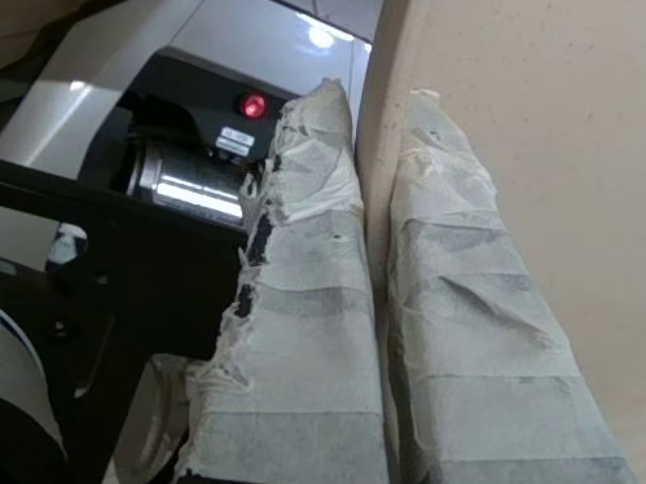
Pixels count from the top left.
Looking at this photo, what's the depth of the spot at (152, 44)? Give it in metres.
0.859

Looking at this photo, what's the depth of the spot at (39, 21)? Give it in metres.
1.032

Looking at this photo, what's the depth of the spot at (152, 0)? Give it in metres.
0.852

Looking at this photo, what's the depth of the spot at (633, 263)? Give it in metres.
0.194

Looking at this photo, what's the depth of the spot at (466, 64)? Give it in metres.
0.155

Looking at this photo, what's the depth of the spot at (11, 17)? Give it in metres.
1.016

